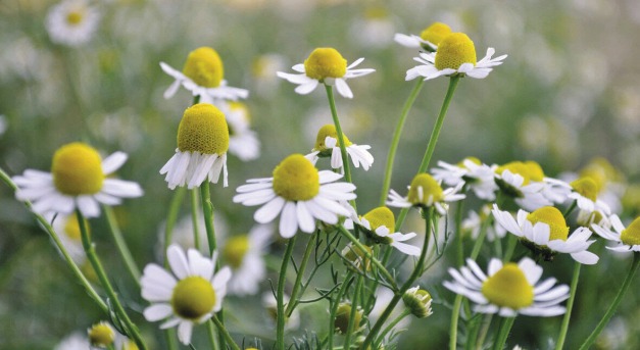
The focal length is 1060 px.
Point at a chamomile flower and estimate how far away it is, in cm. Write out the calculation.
Position in the image: (76, 183)
Opposite edges: (15, 192), (137, 184)
Size in pixels = √((137 - 15)² + (192 - 184)²) = 122 px
Actual size ≈ 2.2 cm
Distance from the camera = focal length · actual size / size in pixels = 1060 · 2.2 / 122 = 19.1 cm
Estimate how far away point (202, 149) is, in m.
0.202
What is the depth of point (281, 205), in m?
0.190
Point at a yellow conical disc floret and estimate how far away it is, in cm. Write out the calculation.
Position in the image: (77, 169)
Opposite edges: (61, 147), (93, 193)
Size in pixels = √((93 - 61)² + (193 - 147)²) = 56 px
Actual size ≈ 1.0 cm
Distance from the camera = focal length · actual size / size in pixels = 1060 · 1.0 / 56 = 18.9 cm
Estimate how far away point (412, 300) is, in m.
0.201
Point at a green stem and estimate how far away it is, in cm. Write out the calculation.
Position in the image: (397, 140)
Opposite edges: (380, 205), (419, 79)
Size in pixels = √((419 - 380)² + (205 - 79)²) = 132 px
Actual size ≈ 2.8 cm
Distance from the camera = focal length · actual size / size in pixels = 1060 · 2.8 / 132 = 22.5 cm
